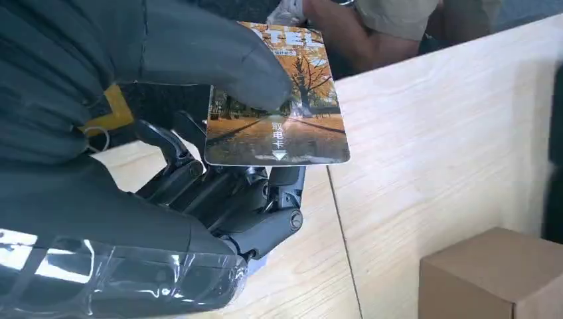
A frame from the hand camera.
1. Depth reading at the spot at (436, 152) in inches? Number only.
14.8
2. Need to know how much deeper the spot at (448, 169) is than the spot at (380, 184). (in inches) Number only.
2.2
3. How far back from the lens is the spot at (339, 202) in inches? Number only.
12.5
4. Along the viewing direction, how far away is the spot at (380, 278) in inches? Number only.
14.6
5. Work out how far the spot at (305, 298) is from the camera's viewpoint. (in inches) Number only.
12.8
